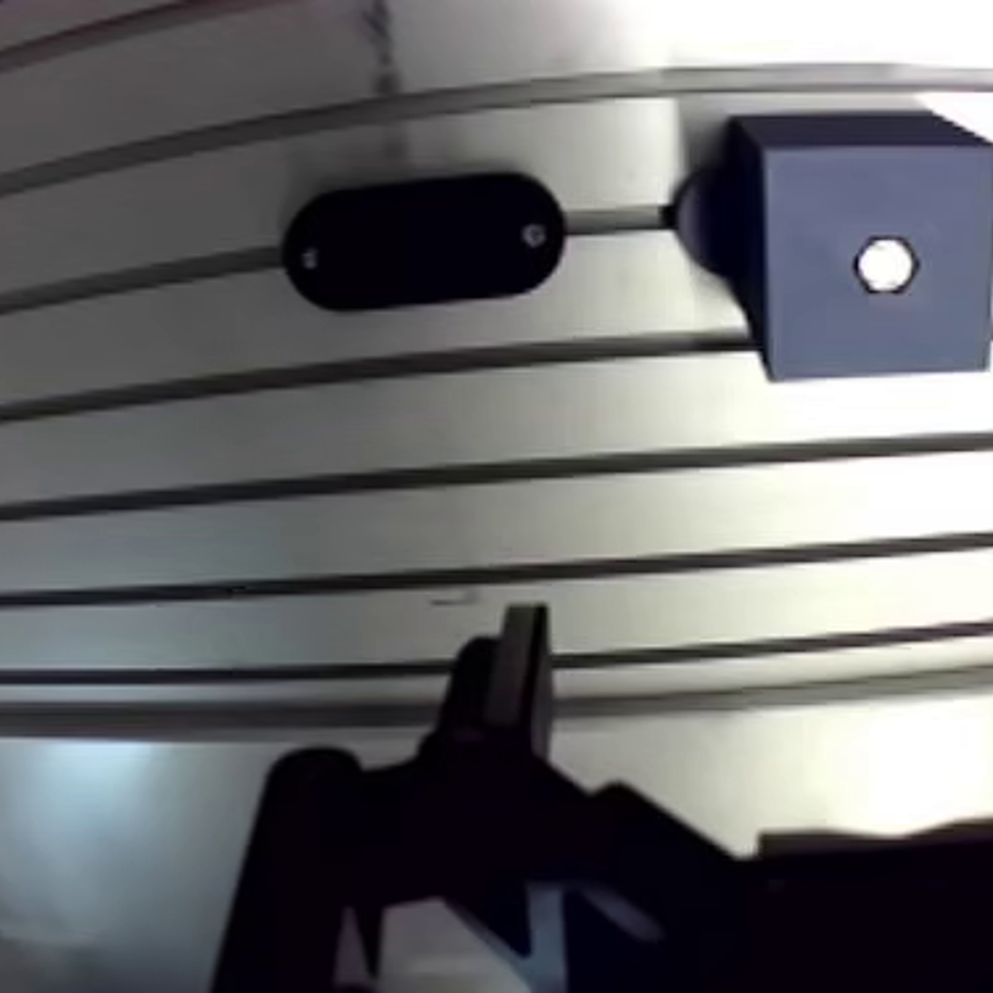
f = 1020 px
**gripper aperture needed for the black oval holder? Use centimetres.**
Around 4.7 cm.

**Distance of the blue block from the lens? Use centimetres.**
Around 29.2 cm.

**Depth estimate for the black oval holder, please. Use centimetres.**
Around 34.8 cm.

